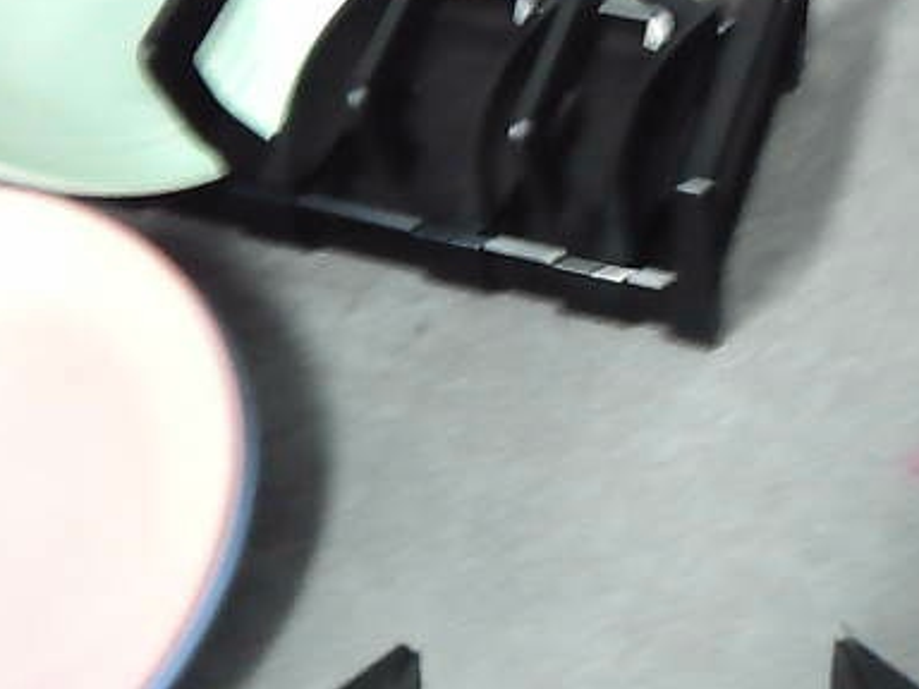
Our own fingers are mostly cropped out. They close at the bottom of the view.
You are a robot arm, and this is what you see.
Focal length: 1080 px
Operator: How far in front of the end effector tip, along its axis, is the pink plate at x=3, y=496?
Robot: about 7.5 inches
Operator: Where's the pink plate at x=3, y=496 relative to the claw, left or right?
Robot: left
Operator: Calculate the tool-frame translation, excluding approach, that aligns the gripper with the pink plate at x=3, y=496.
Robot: left 7.3 inches and down 2.6 inches
